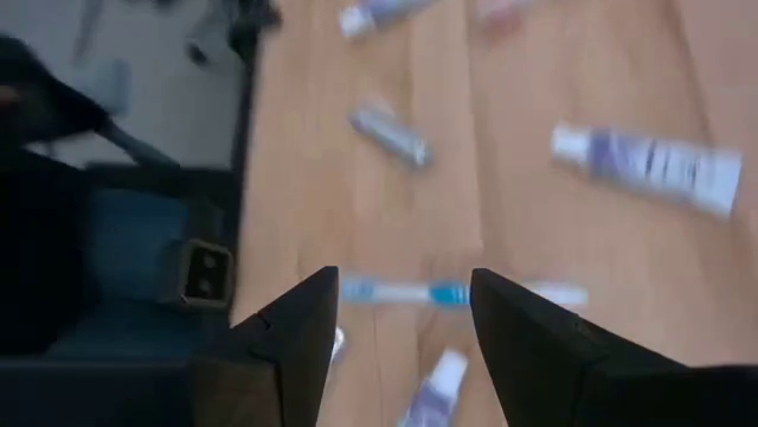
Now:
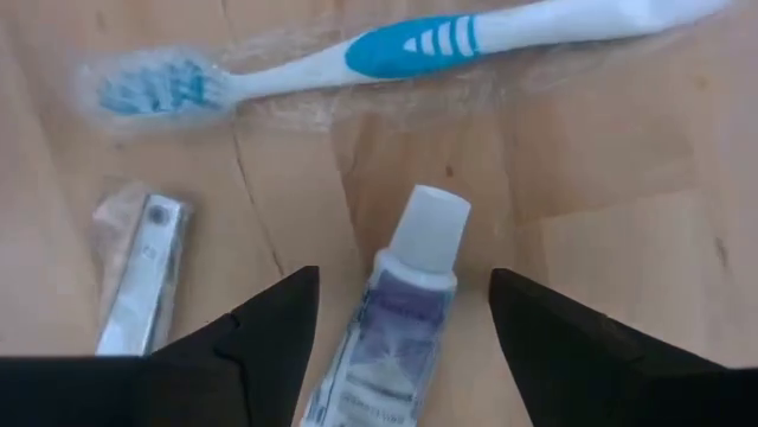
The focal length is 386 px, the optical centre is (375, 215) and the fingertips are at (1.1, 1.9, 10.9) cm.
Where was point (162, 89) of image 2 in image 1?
[356, 291]
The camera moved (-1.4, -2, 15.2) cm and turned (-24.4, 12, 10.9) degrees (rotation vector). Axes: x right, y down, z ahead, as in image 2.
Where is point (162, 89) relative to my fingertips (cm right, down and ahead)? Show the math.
Same point in image 1: (356, 291)
Lens distortion: small
Without the rotation = (356, 291) rotated by (24.4, -12, -10.9) degrees = (271, 135)
Shift in x = 271 - 162 = 109 px
Pixels from centre = 271 - 375 = -104 px
Depth = (focal length · move right - pixels from centre · move ahead) / shift = (386 · (-1.4) - (-104) · 15.2) / 109 = (-540.4 - (-1580.8)) / 109 = 1040.4 / 109 = 9.5 cm
Right of the camera = (x - centre x) · depth / focal length = (162 - 375) · 9.5 / 386 = -5.2 cm
Down from the camera = (y - centre y) · depth / focal length = (89 - 215) · 9.5 / 386 = -3.1 cm
Offset = (right, down, depth) - fingertips = (-5.2, -3.1, 9.5) - (1.1, 1.9, 10.9) = (-6.3, -5.0, -1.4) cm
Between the fingers? no
